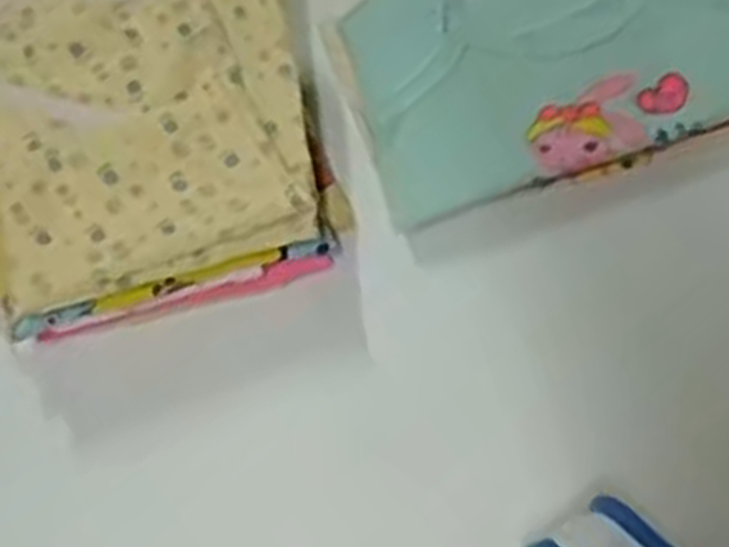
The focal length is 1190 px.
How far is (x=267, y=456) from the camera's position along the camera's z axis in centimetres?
62.6

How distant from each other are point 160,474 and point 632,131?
312 millimetres

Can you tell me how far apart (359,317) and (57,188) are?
168 mm

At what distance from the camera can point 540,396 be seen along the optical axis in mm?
647

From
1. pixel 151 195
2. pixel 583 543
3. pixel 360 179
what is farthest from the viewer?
pixel 360 179

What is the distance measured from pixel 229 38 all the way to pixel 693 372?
0.312 metres

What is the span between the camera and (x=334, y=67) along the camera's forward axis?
0.716m

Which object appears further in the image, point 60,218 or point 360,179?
point 360,179

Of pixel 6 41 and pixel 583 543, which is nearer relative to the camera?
pixel 583 543

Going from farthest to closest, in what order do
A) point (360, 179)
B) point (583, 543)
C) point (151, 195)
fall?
point (360, 179) → point (151, 195) → point (583, 543)

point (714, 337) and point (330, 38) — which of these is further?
point (330, 38)

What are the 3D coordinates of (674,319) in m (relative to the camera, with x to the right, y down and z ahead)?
(0.174, 0.026, 0.657)

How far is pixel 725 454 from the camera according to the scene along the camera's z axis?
639 millimetres

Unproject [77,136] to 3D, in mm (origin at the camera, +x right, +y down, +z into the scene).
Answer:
(-146, -70, 612)

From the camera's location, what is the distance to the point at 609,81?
2.169ft

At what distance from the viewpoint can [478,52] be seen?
681mm

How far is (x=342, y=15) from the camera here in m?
0.724

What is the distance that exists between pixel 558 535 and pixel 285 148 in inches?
9.25

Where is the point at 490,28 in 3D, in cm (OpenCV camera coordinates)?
(7.3, -14.3, 68.4)

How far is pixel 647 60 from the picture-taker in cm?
66.5

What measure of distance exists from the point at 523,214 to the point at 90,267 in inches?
9.32

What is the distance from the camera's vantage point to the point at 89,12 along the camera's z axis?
62.7 centimetres
